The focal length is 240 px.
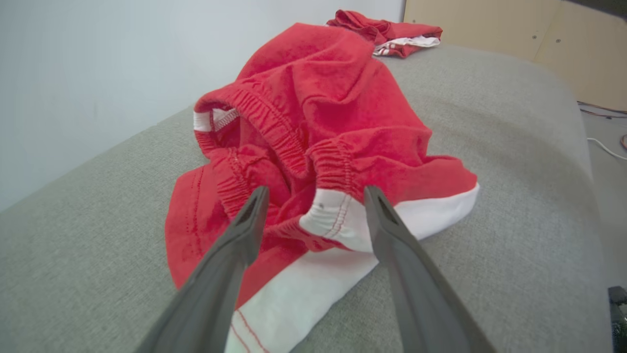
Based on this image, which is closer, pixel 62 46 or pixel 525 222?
pixel 525 222

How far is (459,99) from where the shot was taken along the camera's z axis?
29.1 centimetres

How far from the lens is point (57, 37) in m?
0.281

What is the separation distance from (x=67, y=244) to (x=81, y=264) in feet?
0.096

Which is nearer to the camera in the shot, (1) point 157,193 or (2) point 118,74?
(1) point 157,193

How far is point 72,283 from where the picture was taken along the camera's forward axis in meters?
0.139

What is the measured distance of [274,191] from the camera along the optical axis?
5.49 inches

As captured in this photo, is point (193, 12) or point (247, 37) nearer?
point (193, 12)

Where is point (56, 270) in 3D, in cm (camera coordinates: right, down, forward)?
(-16.8, 6.6, 14.7)

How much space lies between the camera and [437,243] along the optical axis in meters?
0.149

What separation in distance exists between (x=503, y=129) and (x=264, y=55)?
9.64 inches

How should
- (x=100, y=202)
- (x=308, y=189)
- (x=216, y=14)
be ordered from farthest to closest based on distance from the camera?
(x=216, y=14), (x=100, y=202), (x=308, y=189)

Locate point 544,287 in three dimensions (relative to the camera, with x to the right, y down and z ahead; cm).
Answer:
(13.2, 6.7, 12.9)

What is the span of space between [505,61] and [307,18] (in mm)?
460

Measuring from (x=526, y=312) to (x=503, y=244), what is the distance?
0.040 m

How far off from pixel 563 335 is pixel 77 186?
1.250 feet

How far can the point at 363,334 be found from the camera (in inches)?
4.50

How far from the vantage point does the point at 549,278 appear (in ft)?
0.432

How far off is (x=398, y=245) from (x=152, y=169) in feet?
0.772

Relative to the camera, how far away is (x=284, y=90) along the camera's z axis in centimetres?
14.2

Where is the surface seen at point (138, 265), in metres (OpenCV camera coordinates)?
(-0.108, 0.060, 0.145)

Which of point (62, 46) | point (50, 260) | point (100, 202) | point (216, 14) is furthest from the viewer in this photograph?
point (216, 14)

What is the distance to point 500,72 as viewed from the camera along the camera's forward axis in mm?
346
